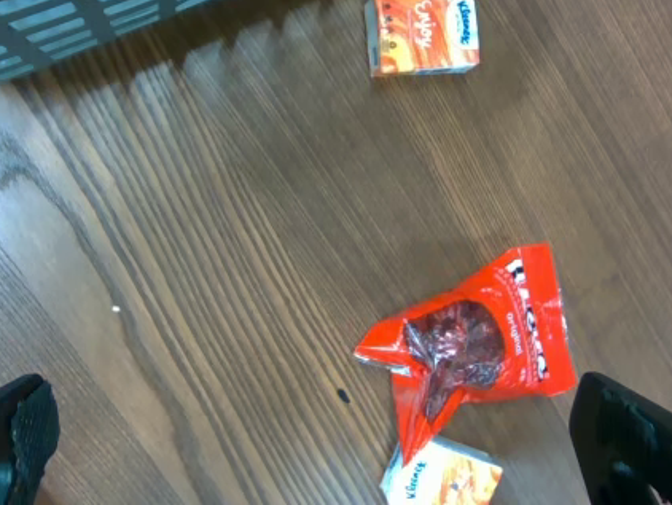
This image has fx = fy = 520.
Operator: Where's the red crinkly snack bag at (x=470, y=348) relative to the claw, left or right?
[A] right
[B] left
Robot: [A]
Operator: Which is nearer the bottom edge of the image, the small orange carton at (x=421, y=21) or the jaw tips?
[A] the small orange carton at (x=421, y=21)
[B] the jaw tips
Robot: [B]
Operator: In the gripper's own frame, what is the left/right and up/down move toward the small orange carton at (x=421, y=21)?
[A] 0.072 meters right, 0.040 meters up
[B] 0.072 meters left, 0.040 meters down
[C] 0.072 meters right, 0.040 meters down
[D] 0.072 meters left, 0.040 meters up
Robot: [A]
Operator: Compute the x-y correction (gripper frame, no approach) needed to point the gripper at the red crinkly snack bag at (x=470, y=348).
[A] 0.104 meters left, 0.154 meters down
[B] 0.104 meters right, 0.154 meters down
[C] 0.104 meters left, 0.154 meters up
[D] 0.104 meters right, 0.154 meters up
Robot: [B]
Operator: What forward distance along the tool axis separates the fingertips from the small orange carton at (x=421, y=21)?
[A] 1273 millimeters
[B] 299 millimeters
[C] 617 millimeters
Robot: [B]
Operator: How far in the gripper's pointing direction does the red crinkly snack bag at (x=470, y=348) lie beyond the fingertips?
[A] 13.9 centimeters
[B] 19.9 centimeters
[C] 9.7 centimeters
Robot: [B]
